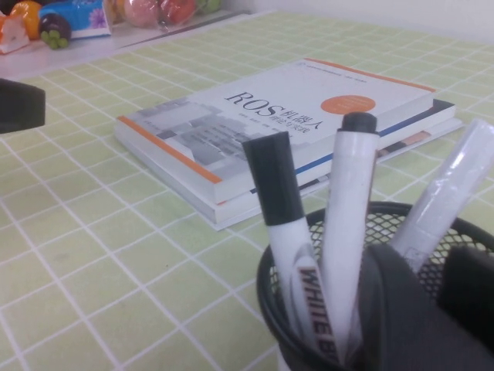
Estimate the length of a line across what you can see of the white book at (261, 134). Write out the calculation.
Real span: about 27.5 cm
Opposite edges: (159, 166), (419, 85)
Span in the image = sqrt((419 - 159)^2 + (166 - 85)^2) = 272 px
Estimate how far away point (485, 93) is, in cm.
54.5
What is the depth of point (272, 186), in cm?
16.1
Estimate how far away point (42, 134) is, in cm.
54.2
